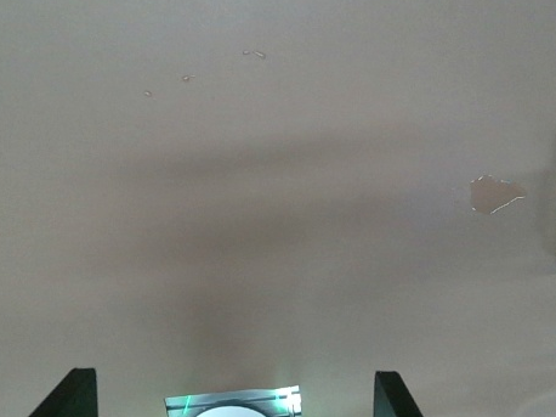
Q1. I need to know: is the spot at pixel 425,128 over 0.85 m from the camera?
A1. Nope

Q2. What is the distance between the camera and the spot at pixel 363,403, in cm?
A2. Looks like 69.6 cm.

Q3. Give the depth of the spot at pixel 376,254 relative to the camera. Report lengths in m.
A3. Roughly 0.610 m from the viewpoint.

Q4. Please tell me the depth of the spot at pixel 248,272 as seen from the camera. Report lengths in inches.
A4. The spot at pixel 248,272 sits about 24.0 in away.

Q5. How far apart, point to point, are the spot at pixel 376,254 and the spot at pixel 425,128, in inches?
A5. Just about 6.7 in.

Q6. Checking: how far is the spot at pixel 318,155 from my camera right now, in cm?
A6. 55.8 cm from the camera.

